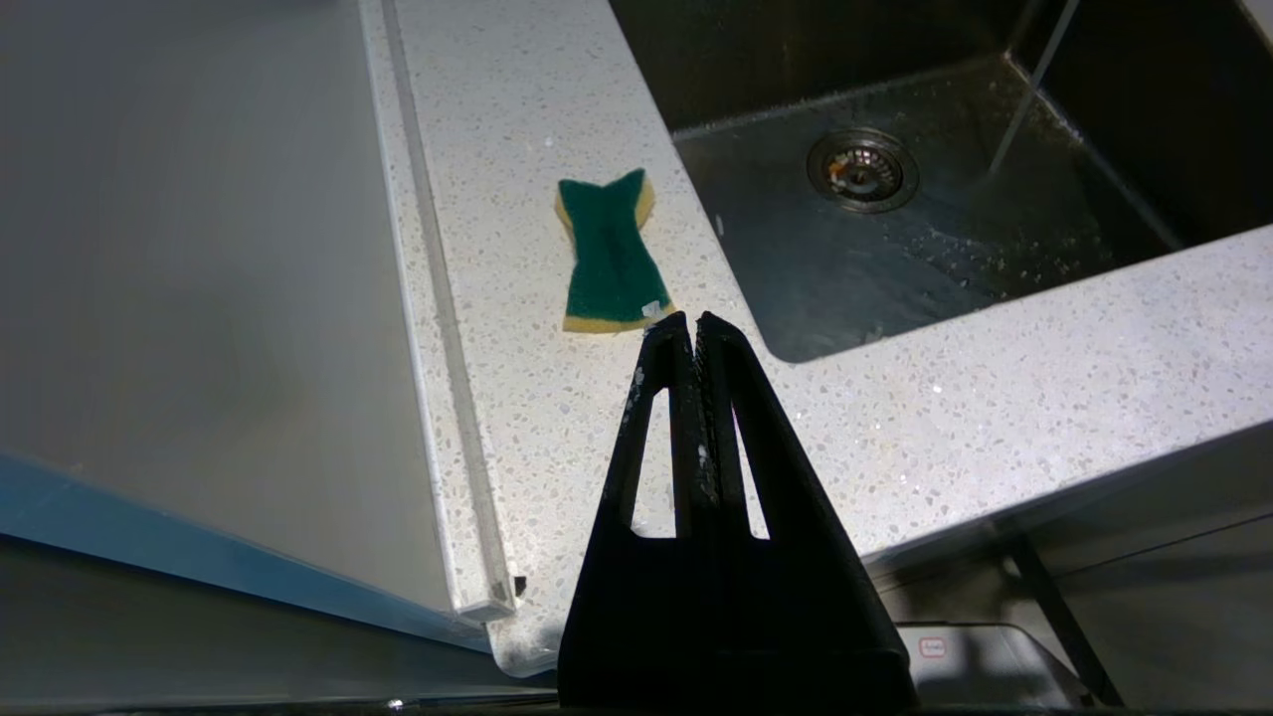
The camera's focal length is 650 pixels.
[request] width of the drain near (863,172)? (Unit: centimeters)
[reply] Maybe 11.4 centimeters.
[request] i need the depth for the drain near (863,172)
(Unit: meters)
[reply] The depth is 0.668 meters.
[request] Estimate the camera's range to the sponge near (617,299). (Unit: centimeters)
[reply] That's 35.6 centimeters.
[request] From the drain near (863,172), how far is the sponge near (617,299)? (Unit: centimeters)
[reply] About 43.0 centimeters.
